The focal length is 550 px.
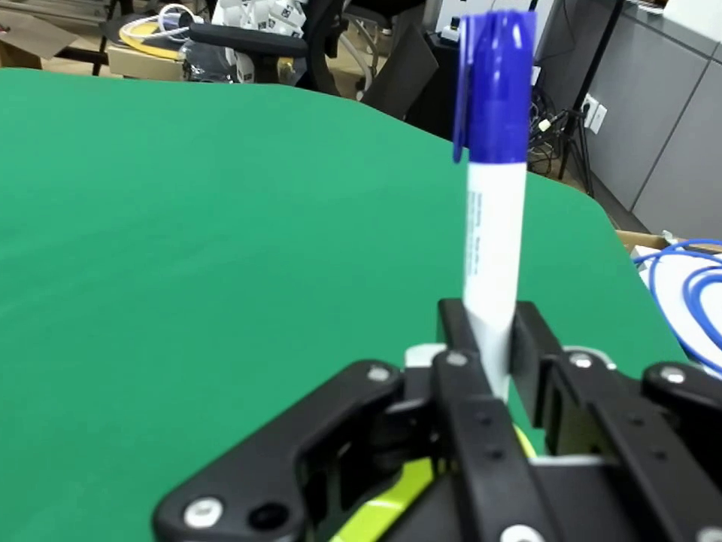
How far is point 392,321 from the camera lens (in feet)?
1.281

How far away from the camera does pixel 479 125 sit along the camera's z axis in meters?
0.143

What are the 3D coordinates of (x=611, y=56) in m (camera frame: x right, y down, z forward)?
(1.288, -1.103, 2.773)

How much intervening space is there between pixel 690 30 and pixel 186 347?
8.509 ft

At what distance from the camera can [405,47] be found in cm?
261.2

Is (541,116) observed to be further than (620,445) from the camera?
Yes

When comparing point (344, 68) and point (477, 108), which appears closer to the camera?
point (477, 108)

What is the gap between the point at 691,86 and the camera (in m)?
2.169

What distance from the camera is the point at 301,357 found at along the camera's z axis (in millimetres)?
347

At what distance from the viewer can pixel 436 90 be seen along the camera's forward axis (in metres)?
2.492

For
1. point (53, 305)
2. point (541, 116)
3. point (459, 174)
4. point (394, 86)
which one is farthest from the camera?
point (541, 116)

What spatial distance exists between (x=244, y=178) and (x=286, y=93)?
0.794 feet

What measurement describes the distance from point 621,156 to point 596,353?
9.330ft

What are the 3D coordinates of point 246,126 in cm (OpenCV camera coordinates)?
(-12.4, -15.8, 61.1)

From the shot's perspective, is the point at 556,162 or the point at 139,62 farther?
the point at 556,162

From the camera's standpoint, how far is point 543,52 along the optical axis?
2.991 meters

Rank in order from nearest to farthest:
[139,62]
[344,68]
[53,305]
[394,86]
[53,305] → [139,62] → [394,86] → [344,68]

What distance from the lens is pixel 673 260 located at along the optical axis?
61.4 cm

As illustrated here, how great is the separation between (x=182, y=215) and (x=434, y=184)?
261mm

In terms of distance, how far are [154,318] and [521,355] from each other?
0.877ft

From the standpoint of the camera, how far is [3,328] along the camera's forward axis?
327 millimetres

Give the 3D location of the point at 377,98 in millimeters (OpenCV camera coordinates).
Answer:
(88, -869, 2793)

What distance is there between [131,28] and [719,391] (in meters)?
1.780
